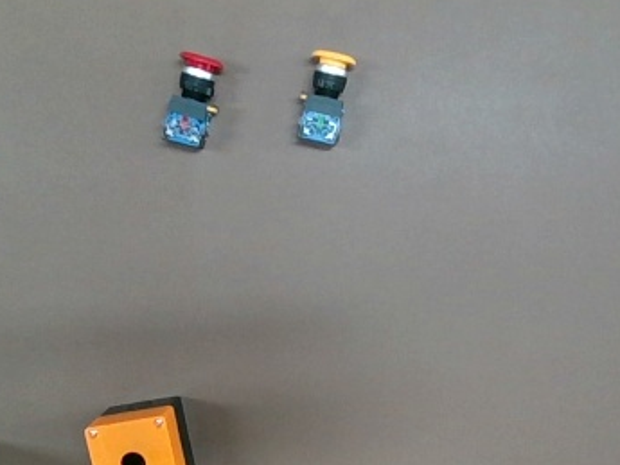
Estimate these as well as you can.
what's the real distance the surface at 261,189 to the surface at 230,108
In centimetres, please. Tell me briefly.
The distance separating the surface at 261,189 and the surface at 230,108 is roughly 7.6 centimetres.
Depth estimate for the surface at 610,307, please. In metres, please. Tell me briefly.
The surface at 610,307 appears at a camera distance of 0.637 metres.
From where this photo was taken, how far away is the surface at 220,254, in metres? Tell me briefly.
The distance from the camera to the surface at 220,254 is 0.650 metres.
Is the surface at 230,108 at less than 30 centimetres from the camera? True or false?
false
